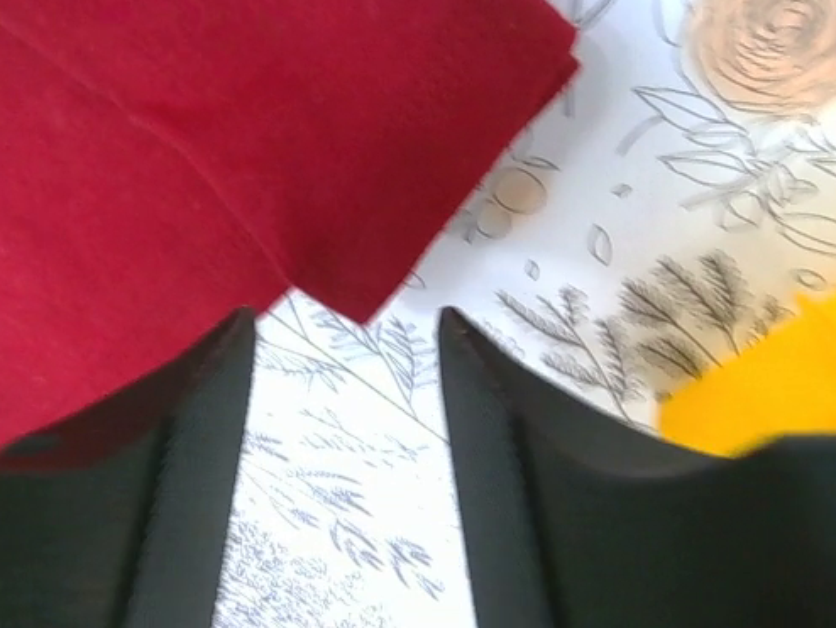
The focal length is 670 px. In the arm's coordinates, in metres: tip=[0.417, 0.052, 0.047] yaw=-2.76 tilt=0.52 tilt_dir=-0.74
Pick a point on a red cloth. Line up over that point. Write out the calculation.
Red cloth: at (149, 75)
Where the gripper would land: (371, 268)
Gap right in the picture ≈ -0.059 m
Gap up in the picture ≈ 0.047 m
Picture right, in the arm's axes = (cos(yaw), sin(yaw)) = (cos(-2.76), sin(-2.76)) = (-0.928, -0.372)
Picture up, in the arm's axes = (-sin(yaw), cos(yaw)) = (0.372, -0.928)
Move = gap right × picture right + gap up × picture up = -0.059 × (-0.928, -0.372) + 0.047 × (0.372, -0.928) = (0.072, -0.022) m
Target = tip + move = (0.417, 0.052) + (0.072, -0.022) = (0.489, 0.030) m
Length of the move = √(0.072² + (-0.022)²) = 0.075 m
Lined up before moving (within 0.02 m)? 0.075 ≥ 0.02, so no
